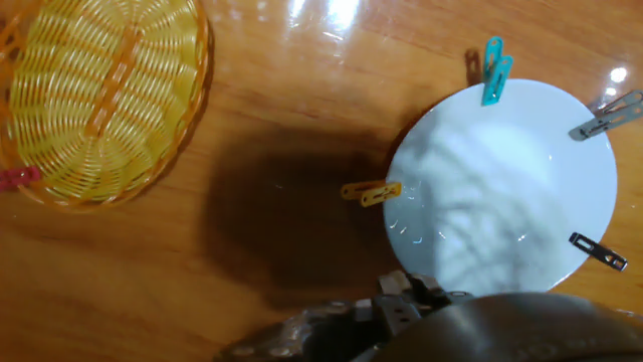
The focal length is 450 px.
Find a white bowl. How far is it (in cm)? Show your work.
Pixel: (502, 201)
Endpoints: (400, 193), (617, 179)
Apparent size = √((617 - 400)² + (193 - 179)²) = 217 px
True size ≈ 18.5 cm
Distance = focal length · true size / apparent size = 450 · 18.5 / 217 = 38.4 cm
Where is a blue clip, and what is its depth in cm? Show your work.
Pixel: (492, 70)
Endpoints: (494, 103), (500, 39)
Apparent size = √((500 - 494)² + (103 - 39)²) = 64 px
True size ≈ 5.2 cm
Distance = focal length · true size / apparent size = 450 · 5.2 / 64 = 36.6 cm
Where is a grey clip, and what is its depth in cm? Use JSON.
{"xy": [602, 116], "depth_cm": 36.9}
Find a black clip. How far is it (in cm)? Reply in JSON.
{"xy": [598, 251], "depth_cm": 40.5}
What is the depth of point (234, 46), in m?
0.385
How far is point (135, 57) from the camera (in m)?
0.376
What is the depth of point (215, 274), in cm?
43.1
